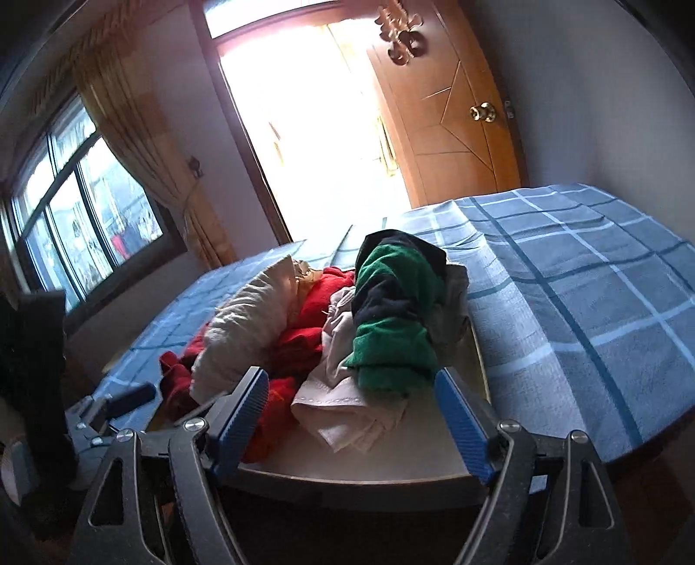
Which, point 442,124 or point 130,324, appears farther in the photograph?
point 130,324

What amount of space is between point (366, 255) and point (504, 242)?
22.7 centimetres

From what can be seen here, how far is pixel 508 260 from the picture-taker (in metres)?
0.28

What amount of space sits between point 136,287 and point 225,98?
1261mm

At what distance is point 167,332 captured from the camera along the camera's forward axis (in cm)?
47.6

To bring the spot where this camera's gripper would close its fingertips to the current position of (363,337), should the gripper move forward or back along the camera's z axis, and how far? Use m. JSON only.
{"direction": "forward", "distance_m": 0.032}

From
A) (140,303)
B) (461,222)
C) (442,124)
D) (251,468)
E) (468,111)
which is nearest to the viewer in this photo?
(251,468)

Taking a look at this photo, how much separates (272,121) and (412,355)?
2168mm

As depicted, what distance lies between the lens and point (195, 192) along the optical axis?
1121 millimetres

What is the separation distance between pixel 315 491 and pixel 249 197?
1368 mm

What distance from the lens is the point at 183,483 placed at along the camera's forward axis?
4.5 centimetres

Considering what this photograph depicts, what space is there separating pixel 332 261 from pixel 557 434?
1.342 ft

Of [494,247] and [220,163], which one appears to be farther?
[220,163]

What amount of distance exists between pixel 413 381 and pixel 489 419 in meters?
0.07

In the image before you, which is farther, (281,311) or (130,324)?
(130,324)

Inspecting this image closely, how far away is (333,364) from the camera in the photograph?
193 millimetres

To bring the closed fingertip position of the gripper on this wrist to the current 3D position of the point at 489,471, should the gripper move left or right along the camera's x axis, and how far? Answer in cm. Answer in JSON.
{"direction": "right", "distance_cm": 3.9}

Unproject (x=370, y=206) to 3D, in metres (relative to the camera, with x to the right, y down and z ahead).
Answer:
(0.197, -0.929, 2.548)

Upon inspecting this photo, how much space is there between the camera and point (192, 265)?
1.32 meters

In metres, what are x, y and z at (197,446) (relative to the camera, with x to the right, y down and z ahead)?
(-0.046, 0.044, 0.062)

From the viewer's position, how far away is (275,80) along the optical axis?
1.53 m

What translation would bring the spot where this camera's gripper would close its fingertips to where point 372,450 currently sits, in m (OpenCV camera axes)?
(0.013, 0.060, 0.023)

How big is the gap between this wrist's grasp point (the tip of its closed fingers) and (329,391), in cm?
6.2

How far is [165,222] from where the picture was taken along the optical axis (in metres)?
1.19

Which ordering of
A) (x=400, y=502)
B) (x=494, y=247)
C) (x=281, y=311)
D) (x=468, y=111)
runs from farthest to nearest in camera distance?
1. (x=468, y=111)
2. (x=494, y=247)
3. (x=281, y=311)
4. (x=400, y=502)

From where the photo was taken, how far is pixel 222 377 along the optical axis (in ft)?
0.64

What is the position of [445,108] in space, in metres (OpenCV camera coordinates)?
(0.346, -0.697, 0.746)
